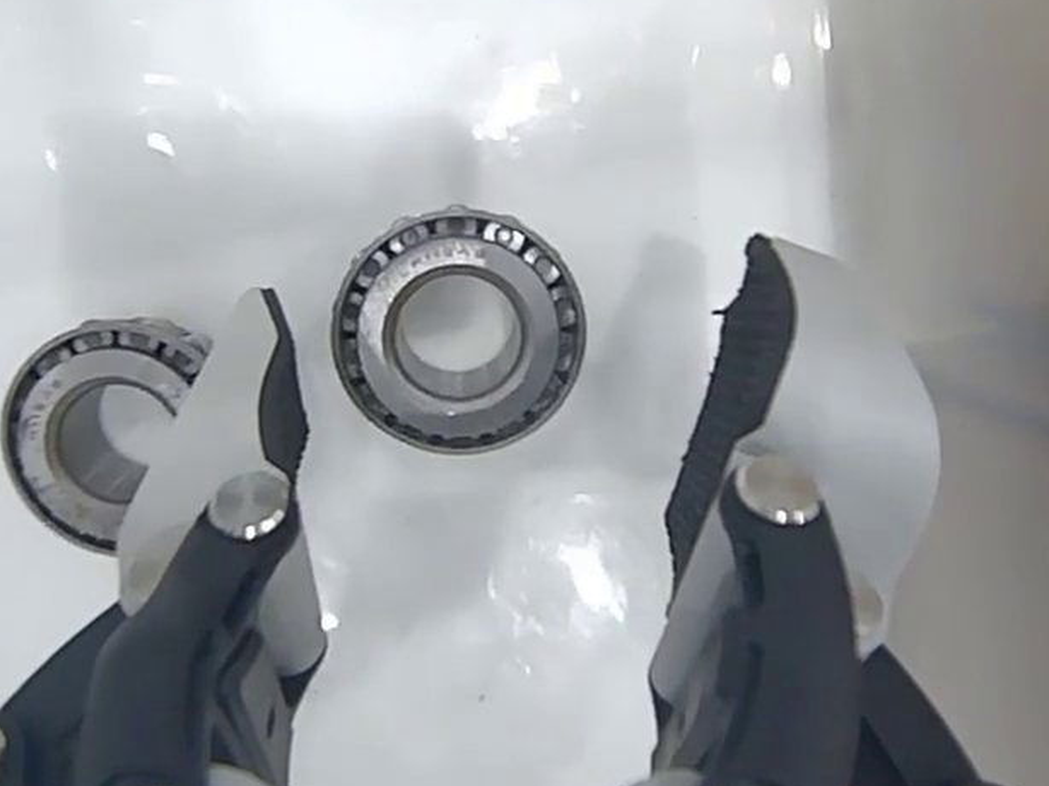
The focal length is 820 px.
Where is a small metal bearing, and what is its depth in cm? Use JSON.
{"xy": [457, 328], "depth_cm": 13.0}
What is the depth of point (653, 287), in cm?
13.7
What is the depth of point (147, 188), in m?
0.13
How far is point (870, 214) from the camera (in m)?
0.13
